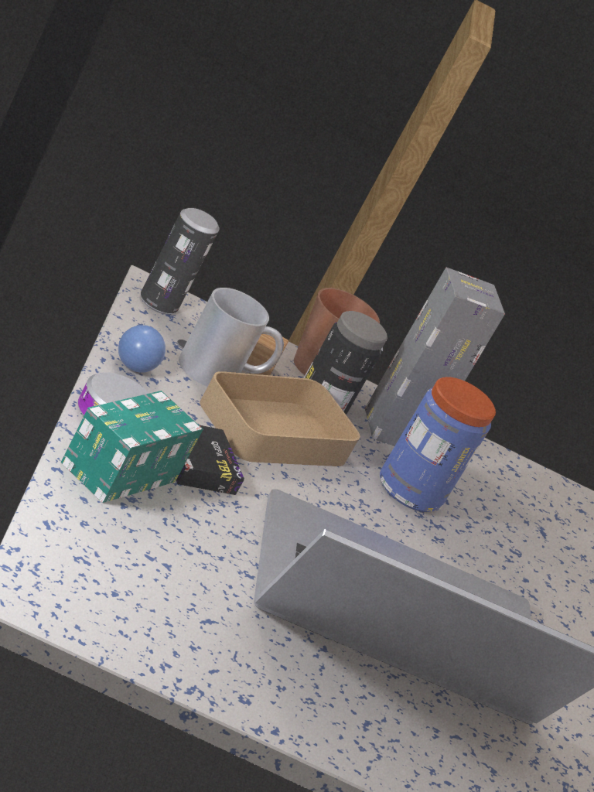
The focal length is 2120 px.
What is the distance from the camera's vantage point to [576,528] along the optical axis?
2.73 m

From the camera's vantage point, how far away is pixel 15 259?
4450mm

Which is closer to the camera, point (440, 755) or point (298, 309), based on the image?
point (440, 755)

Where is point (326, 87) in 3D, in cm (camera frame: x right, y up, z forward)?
(8.2, 84.4, 580.8)

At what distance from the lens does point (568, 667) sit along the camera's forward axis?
7.111ft

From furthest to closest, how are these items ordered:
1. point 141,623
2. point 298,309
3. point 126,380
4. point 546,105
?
point 546,105, point 298,309, point 126,380, point 141,623

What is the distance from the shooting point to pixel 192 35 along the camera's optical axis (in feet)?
19.14

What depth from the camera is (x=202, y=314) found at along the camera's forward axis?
2.58 meters

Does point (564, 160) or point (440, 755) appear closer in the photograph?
point (440, 755)

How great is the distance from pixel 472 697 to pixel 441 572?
0.21m

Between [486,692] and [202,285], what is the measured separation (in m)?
2.56

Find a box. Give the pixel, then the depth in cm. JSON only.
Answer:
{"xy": [131, 445], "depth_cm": 225.4}

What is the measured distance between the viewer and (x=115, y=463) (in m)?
2.27

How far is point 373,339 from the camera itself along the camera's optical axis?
2617 mm

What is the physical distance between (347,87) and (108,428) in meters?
3.65

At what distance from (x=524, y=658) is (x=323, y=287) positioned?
233.7 centimetres

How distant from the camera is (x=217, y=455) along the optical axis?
2.42 m

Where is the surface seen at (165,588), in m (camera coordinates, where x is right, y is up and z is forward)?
(-0.137, -0.201, 2.211)
